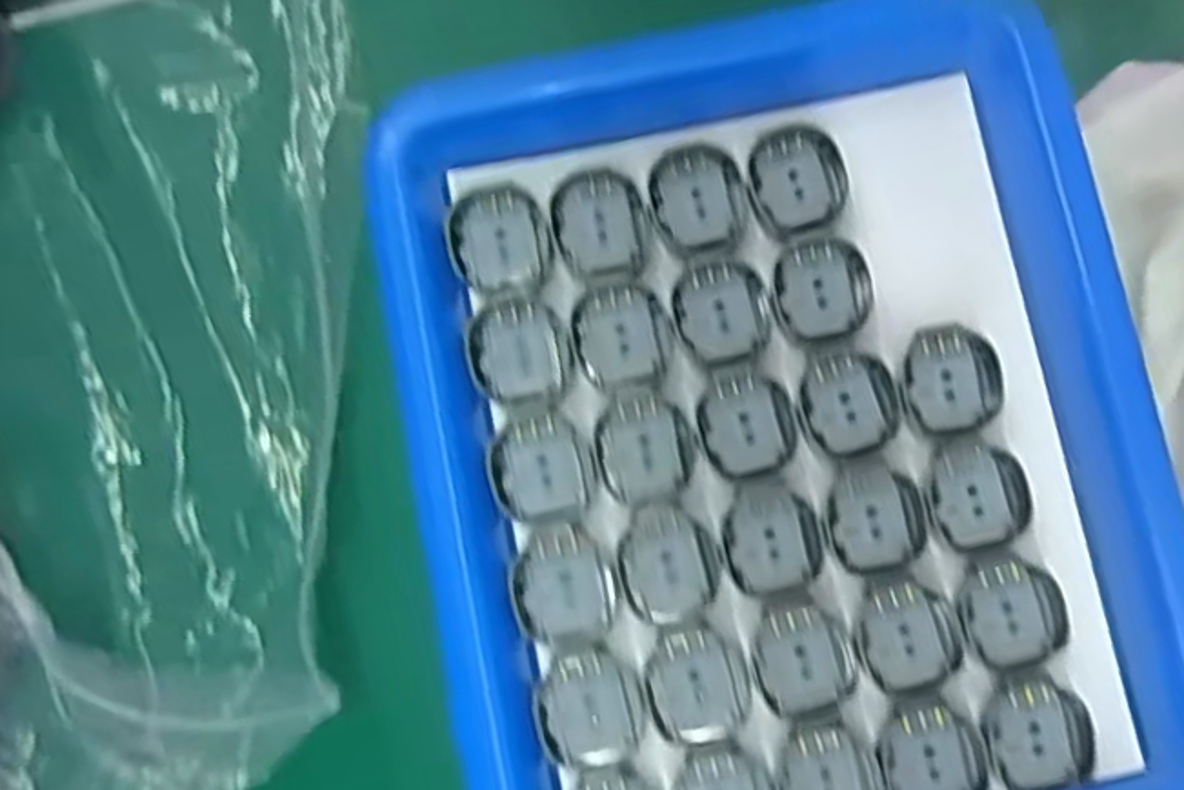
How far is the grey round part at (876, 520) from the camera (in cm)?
26.5
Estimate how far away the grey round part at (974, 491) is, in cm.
26.5
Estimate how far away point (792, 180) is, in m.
0.28
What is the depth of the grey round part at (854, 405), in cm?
26.9
